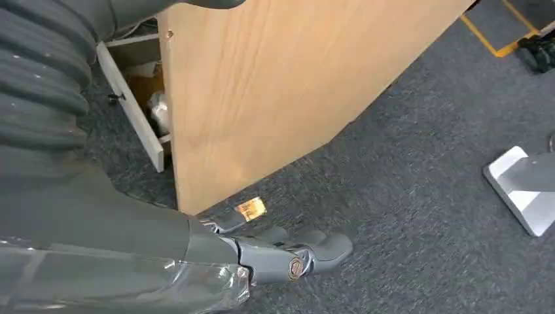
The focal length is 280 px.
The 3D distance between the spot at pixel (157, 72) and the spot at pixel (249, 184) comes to 46.2cm.
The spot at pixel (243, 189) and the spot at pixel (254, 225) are 11.2cm apart.
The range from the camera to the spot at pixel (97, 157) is 78.1cm.
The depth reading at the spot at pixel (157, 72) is 90.0cm.
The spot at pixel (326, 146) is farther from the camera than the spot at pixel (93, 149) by 23.3cm.
